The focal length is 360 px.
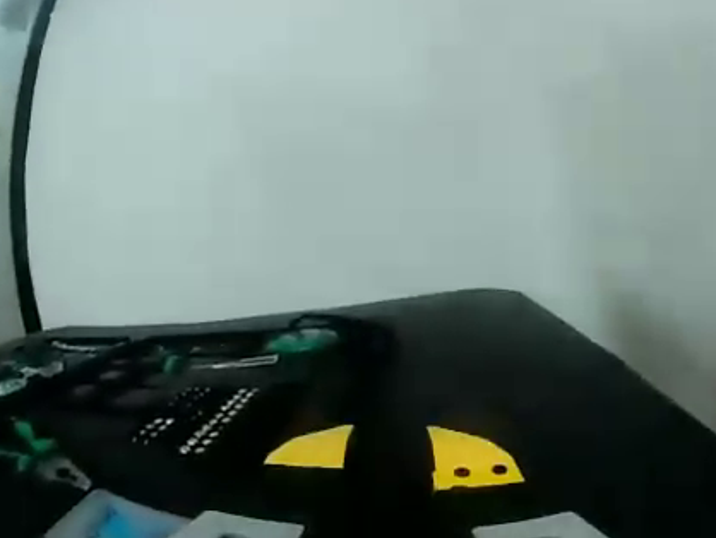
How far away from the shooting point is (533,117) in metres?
0.50

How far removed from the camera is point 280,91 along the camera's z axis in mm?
565

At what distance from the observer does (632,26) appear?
0.42m

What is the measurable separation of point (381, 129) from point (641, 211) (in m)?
0.48

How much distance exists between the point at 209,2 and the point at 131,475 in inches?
31.84

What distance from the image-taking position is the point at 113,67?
2.019ft

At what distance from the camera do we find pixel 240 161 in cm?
59.3

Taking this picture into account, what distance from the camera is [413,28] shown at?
0.51 metres

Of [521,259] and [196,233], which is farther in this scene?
[196,233]

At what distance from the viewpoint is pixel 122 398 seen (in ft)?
0.69

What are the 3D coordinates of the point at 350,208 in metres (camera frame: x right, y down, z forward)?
(-0.013, -0.097, 0.574)

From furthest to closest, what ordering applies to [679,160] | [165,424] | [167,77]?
[167,77], [679,160], [165,424]

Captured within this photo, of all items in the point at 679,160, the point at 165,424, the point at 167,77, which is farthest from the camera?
the point at 167,77

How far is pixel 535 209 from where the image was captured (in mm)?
526

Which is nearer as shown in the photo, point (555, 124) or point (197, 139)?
point (555, 124)

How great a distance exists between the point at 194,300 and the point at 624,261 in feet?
2.60

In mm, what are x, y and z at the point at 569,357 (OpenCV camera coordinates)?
(141, 61, 209)

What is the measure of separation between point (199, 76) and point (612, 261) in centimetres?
83.5

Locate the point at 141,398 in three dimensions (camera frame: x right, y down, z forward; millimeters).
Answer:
(-157, 91, 214)

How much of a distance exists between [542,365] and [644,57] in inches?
26.21

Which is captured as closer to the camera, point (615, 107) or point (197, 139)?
point (615, 107)

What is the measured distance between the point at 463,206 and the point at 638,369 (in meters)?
0.48

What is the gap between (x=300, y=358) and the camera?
261 mm
